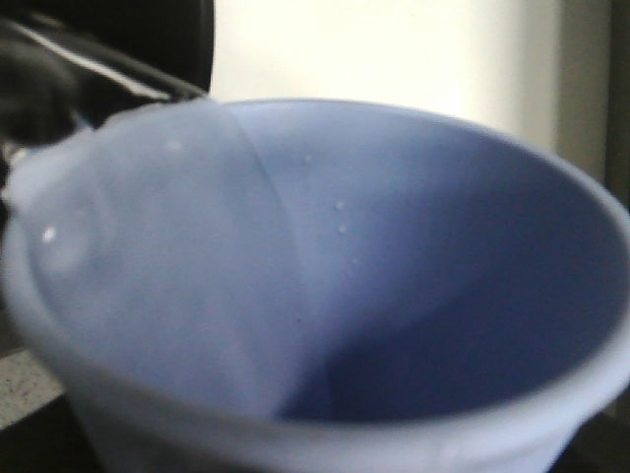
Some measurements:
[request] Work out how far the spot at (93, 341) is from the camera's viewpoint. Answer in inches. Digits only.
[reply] 2.8
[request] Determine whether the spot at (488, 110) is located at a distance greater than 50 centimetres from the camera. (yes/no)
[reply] no
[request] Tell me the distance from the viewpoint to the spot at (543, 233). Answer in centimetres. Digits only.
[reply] 7.1
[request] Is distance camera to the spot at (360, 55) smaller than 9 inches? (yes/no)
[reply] no
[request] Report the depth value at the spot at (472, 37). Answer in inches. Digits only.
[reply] 12.0
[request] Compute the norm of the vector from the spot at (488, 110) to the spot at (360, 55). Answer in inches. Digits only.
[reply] 3.6
